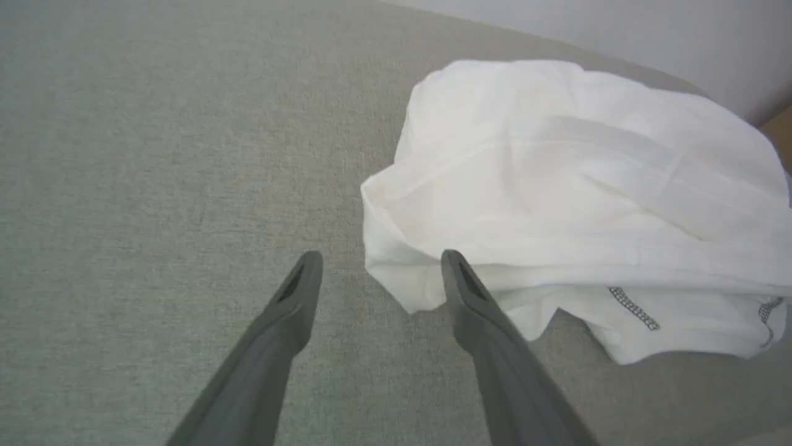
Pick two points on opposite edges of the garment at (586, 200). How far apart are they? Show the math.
Real size ~ 14.8 cm
Edges: (560, 308), (617, 76)
Apparent size = sqrt((617 - 560)**2 + (308 - 76)**2) = 239 px
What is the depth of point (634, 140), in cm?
16.1
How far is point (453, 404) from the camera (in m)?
0.157
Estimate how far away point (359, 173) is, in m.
0.196
